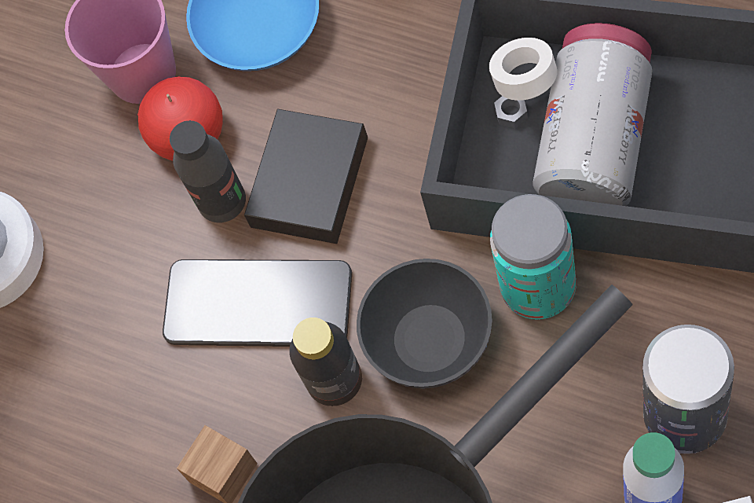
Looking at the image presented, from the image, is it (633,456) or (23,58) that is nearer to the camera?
(633,456)

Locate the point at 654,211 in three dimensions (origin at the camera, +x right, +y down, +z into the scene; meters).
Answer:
(0.219, -0.031, 1.371)

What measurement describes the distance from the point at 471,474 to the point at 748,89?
1.437 feet

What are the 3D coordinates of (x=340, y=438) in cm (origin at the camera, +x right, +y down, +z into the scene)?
(-2.8, 14.4, 133.3)

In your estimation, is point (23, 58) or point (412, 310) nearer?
point (412, 310)

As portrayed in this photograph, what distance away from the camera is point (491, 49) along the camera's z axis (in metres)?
1.53

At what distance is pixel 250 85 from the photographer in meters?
1.56

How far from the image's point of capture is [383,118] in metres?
1.52

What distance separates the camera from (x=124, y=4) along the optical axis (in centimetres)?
153.6

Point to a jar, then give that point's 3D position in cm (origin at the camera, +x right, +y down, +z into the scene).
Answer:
(594, 115), at (17.6, -10.9, 140.2)

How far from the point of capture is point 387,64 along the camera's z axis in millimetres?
1544

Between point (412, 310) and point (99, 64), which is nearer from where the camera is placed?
point (412, 310)

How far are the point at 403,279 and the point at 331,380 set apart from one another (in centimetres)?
11.5

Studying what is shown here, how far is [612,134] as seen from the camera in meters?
1.40

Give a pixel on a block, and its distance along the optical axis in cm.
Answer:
(217, 465), 137.7 cm

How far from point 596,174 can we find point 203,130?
31.8 cm

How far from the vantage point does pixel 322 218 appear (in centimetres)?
146.3

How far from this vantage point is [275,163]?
1.49m

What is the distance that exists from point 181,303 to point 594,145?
14.68 inches
